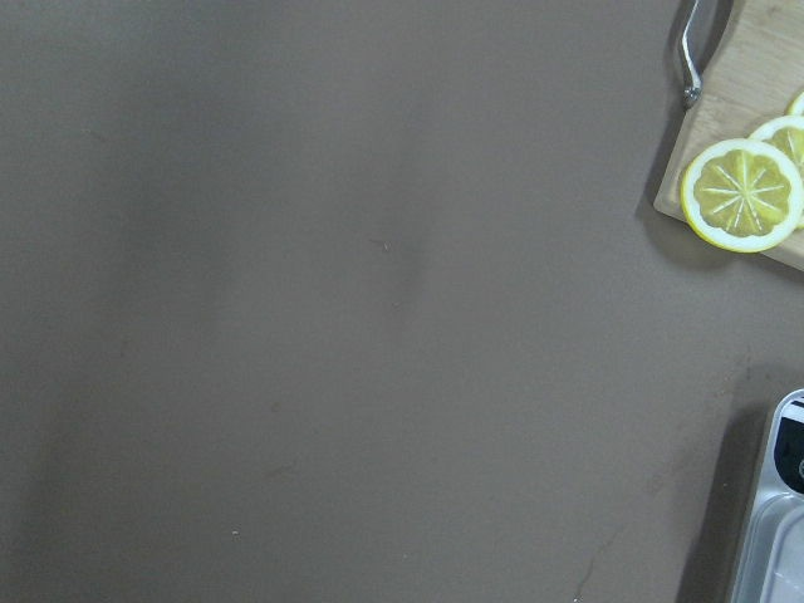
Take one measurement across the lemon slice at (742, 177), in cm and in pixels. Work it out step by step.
Physical size ~ 5.7 cm
Edges: (742, 138), (742, 251)
Size in the image = 251 - 138 = 113 px
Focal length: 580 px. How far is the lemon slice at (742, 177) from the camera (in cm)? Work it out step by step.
Distance from the camera = focal length * physical size / size in the image = 580 * 5.7 / 113 = 29.3 cm
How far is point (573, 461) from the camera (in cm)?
29.3
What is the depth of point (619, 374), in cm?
29.9
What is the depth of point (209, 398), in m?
0.295
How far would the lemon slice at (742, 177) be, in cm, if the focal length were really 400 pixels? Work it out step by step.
Distance from the camera = focal length * physical size / size in the image = 400 * 5.7 / 113 = 20.2 cm
